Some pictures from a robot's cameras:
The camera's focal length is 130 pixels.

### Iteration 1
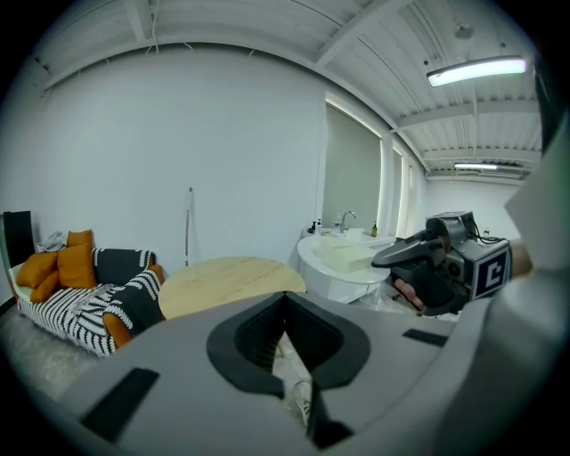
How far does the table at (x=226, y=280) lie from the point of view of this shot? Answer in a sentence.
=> Measured from the camera, the table at (x=226, y=280) is 0.504 metres away.
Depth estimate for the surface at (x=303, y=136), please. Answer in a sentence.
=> Relative to the camera, the surface at (x=303, y=136) sits at a depth of 1.163 metres.

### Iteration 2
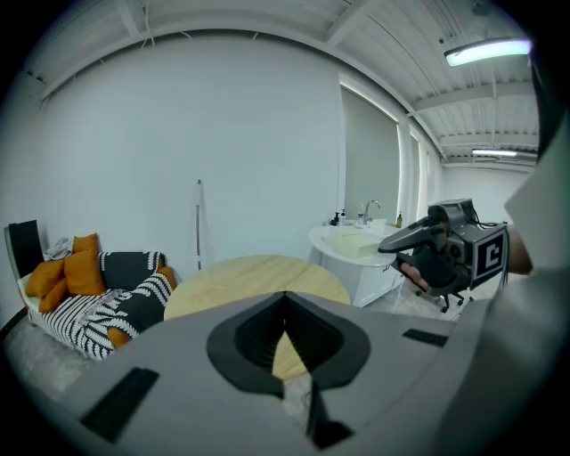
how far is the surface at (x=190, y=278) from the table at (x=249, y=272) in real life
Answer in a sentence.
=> The Euclidean distance from the table at (x=249, y=272) to the surface at (x=190, y=278) measures 0.240 metres.
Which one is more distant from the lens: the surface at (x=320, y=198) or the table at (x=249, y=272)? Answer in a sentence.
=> Comparing the table at (x=249, y=272) and the surface at (x=320, y=198), the more distant object is the surface at (x=320, y=198).
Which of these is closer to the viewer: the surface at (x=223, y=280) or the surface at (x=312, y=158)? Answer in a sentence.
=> Out of the surface at (x=223, y=280) and the surface at (x=312, y=158), closest to the camera is the surface at (x=223, y=280).
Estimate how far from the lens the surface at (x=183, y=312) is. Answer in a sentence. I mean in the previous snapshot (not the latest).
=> The distance from the camera to the surface at (x=183, y=312) is 0.292 metres.
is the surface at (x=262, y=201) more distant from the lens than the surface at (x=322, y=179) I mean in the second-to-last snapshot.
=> no
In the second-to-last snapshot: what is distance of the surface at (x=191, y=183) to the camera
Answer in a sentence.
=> The z-distance from the camera to the surface at (x=191, y=183) is 0.870 metres.
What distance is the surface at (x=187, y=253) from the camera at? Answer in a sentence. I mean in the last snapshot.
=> The range from the camera to the surface at (x=187, y=253) is 0.843 metres.
